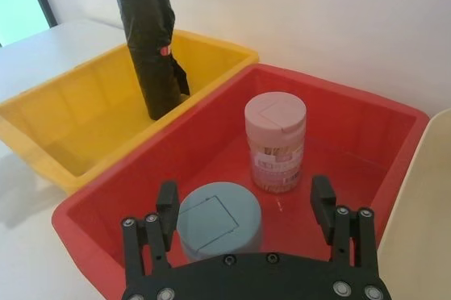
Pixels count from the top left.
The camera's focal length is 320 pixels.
> real length of the pink jar @ (274, 114)?
3.5 inches
> Before the grasp: does the pink jar @ (274, 114) fit within a 0.7 inches grip aperture? Return a boolean.
False
